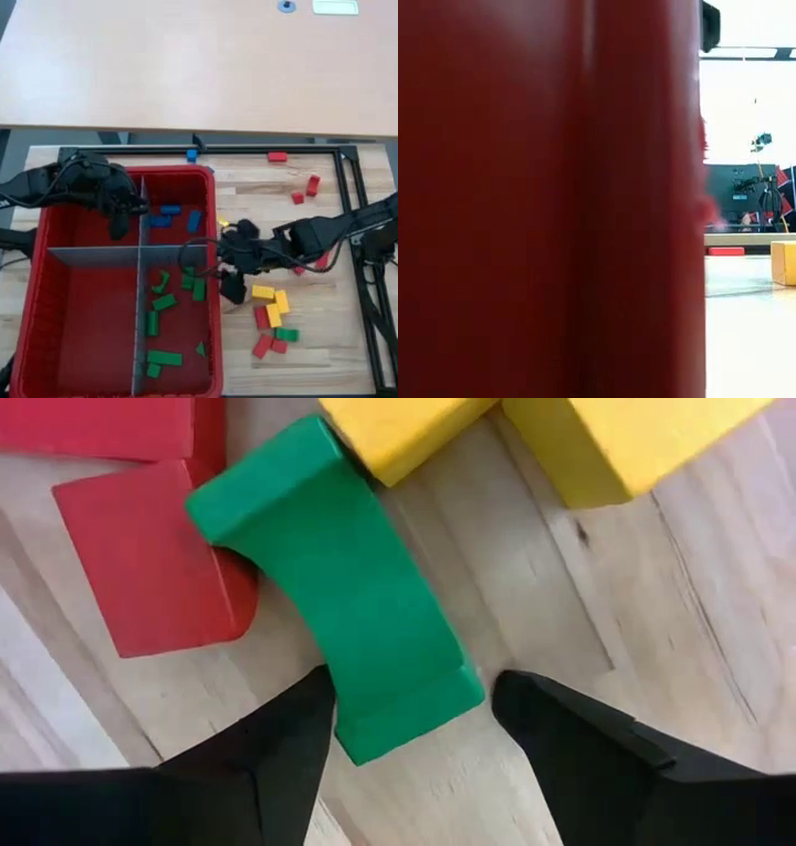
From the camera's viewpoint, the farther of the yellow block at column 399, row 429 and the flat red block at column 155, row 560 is the flat red block.
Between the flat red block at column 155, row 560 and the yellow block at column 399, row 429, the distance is 0.059m.
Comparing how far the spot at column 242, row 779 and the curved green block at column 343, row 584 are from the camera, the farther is the curved green block at column 343, row 584.
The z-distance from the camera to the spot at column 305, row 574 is 0.086m.
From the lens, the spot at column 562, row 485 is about 0.088m away.
